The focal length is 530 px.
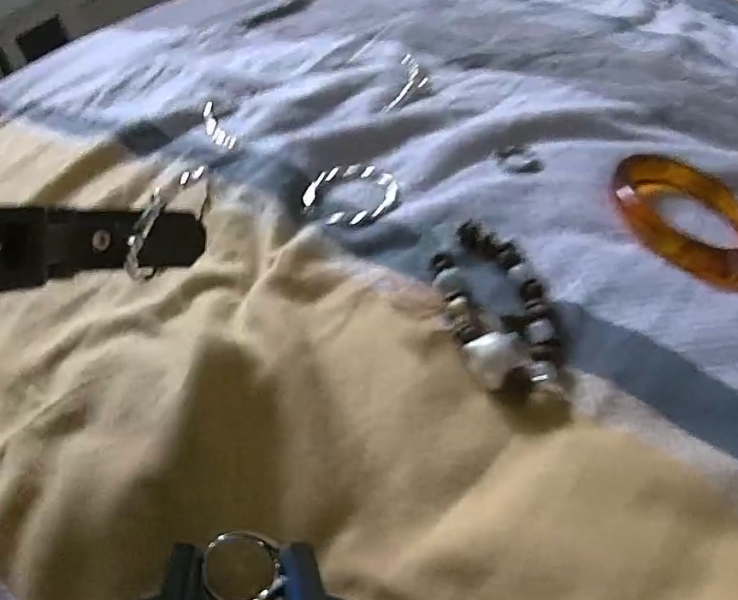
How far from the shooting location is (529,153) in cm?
24.4

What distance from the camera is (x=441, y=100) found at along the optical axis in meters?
0.297

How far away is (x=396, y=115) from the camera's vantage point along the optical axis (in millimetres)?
280

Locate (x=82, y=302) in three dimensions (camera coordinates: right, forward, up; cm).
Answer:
(-12.3, 20.6, 0.3)

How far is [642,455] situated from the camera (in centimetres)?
13.2

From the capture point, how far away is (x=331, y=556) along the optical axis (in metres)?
0.116

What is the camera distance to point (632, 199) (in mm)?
209

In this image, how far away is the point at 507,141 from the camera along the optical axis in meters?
0.255

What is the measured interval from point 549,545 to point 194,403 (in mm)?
110

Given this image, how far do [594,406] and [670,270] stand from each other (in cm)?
7.8

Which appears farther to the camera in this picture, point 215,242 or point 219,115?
point 219,115

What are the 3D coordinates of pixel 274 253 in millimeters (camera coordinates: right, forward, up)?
(-36, 204, 18)

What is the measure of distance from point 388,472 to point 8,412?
0.492 feet

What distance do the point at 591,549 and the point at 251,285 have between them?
0.142m

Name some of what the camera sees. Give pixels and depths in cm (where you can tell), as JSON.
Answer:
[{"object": "small silver ring", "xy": [242, 571]}, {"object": "bedspread", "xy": [336, 445], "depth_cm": 14.0}]

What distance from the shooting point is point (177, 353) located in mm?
168

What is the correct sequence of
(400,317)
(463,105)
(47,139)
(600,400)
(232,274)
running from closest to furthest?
(600,400) → (400,317) → (232,274) → (463,105) → (47,139)

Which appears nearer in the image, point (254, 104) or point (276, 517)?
point (276, 517)
